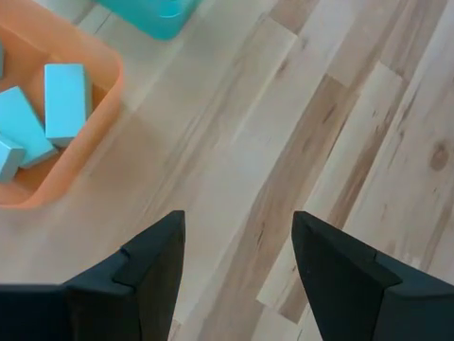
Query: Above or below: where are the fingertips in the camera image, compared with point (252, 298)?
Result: above
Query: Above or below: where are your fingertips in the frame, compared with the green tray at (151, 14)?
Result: below
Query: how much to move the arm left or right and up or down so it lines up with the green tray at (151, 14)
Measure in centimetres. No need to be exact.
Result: 6 left, then 9 up
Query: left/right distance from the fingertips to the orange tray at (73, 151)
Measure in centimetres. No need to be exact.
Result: 11 left
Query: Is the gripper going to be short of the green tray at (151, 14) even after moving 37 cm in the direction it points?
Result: no
